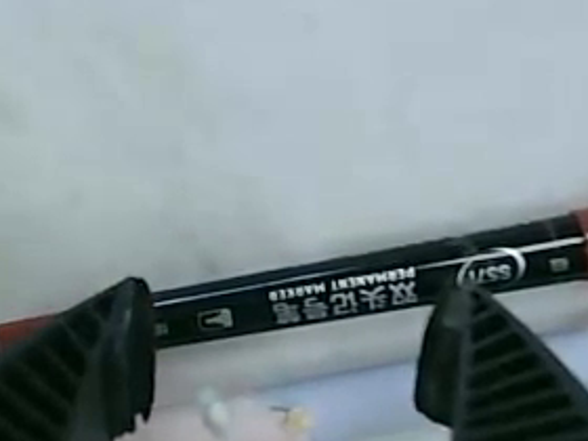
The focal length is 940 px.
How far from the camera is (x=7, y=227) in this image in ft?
0.55

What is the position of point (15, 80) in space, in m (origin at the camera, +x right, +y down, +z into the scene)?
(-0.049, -0.025, 0.164)

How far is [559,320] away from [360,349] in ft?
0.11

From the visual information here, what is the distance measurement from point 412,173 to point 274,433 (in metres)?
0.05

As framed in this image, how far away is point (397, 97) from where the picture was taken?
0.533 ft

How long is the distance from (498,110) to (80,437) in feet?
0.30

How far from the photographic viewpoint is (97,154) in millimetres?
165

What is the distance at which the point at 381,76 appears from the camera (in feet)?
0.53

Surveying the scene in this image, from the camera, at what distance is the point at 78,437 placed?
104 mm

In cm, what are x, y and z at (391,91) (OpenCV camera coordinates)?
(1.7, -2.2, 16.2)

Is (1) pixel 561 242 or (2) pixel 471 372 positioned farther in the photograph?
(1) pixel 561 242

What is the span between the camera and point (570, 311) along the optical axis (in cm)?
16.6

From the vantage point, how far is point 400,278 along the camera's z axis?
15.9 cm

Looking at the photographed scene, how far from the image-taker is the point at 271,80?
0.16 metres

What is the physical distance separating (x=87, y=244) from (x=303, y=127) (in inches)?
1.73

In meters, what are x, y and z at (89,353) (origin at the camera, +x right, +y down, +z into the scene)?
(-0.025, 0.016, 0.115)

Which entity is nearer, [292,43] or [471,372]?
[471,372]

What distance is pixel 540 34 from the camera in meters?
0.16

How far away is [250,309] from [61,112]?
0.05 m
